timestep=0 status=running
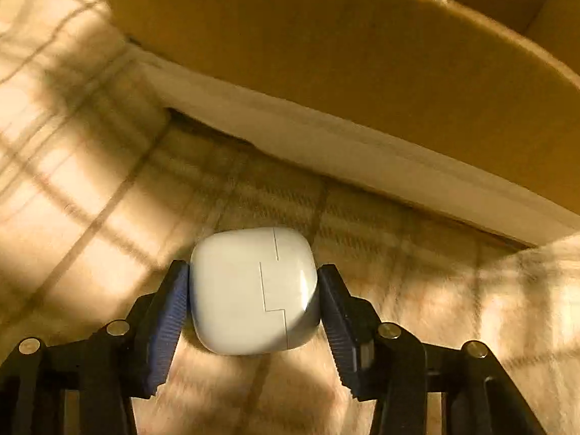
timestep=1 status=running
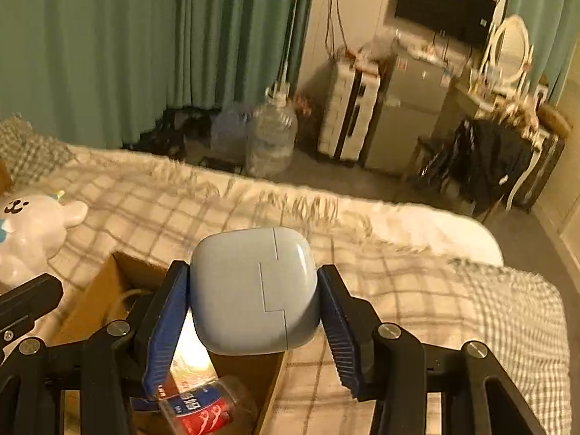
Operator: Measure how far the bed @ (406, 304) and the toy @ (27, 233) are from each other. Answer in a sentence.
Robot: It comes to 0.413 m.
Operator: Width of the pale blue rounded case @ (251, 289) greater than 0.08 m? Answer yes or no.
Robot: No
